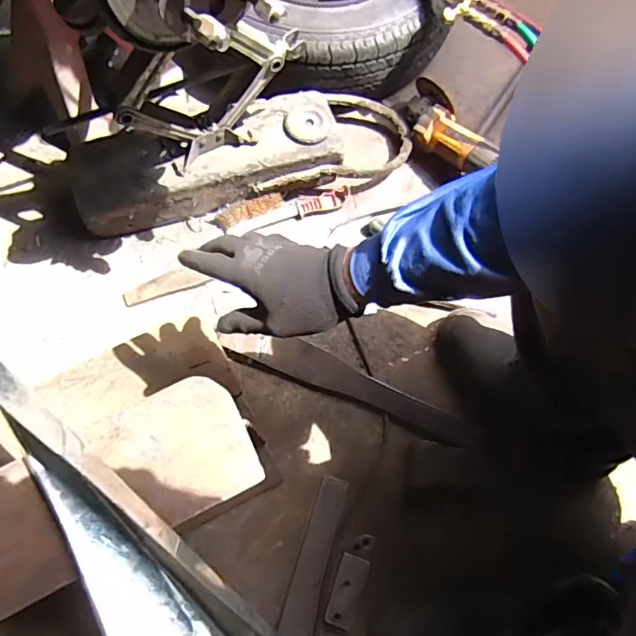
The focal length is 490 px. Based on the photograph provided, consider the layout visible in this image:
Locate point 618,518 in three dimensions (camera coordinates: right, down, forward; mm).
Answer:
(432, 288, 709)

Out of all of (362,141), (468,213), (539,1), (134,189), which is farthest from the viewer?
(539,1)

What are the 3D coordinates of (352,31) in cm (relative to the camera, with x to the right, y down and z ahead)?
(5.7, -47.5, 81.6)

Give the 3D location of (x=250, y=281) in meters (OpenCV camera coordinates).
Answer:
(-0.064, -0.034, 0.463)

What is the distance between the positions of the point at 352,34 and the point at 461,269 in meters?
0.627

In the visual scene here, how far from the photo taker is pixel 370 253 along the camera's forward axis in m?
0.418

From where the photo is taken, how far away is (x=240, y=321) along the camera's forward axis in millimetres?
486

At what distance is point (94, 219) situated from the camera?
2.517 feet

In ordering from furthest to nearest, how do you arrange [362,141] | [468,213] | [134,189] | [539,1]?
[539,1] → [362,141] → [134,189] → [468,213]

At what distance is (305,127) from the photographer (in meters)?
0.802

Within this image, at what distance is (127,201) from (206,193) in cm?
12.0

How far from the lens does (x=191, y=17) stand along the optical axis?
0.457m

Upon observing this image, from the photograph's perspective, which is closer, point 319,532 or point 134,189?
point 319,532

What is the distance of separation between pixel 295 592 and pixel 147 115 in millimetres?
663

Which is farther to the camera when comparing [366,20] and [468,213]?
[366,20]

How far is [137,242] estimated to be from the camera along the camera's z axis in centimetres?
83.2

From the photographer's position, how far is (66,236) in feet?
2.730

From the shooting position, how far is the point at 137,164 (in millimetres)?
760

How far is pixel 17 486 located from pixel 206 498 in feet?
0.583

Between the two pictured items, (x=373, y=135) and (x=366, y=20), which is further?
(x=373, y=135)

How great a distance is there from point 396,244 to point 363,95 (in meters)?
0.616

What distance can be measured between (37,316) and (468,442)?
0.692 m

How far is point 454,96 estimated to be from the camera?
3.237 feet
